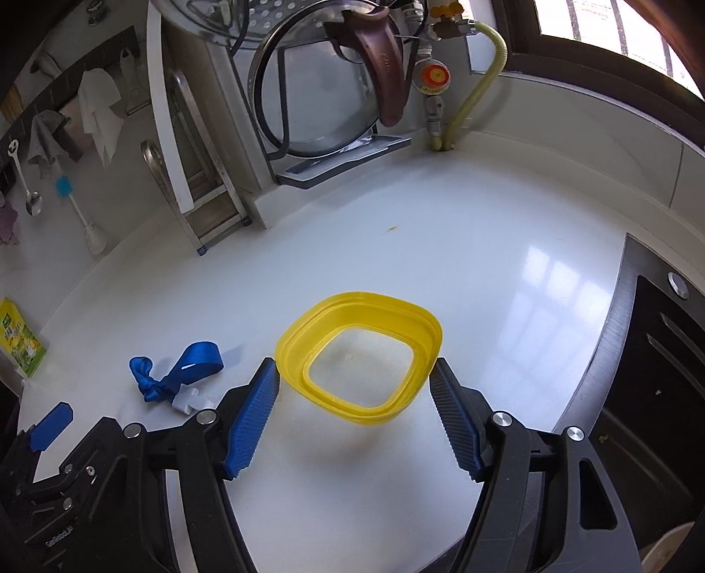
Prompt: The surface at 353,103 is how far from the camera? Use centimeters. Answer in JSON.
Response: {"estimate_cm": 25.8}

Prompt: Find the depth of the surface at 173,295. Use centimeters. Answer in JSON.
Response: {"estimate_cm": 26.1}

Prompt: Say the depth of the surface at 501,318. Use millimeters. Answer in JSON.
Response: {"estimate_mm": 160}

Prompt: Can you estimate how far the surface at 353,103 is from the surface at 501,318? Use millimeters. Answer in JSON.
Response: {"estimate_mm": 281}

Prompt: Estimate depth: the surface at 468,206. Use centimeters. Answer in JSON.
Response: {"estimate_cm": 25.3}

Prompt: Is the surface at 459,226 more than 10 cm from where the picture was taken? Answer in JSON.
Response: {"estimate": true}

